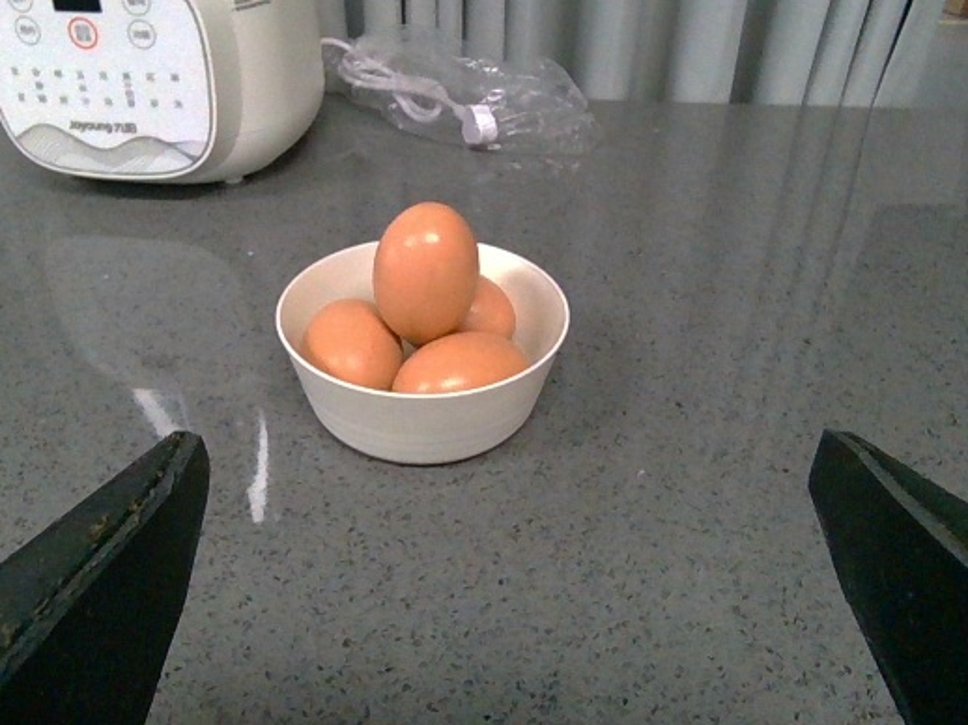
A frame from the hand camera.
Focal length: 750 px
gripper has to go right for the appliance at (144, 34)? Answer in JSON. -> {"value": false}
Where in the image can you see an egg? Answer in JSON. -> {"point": [428, 270]}
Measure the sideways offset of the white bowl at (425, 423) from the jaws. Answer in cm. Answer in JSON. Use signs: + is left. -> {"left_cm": 1.2}
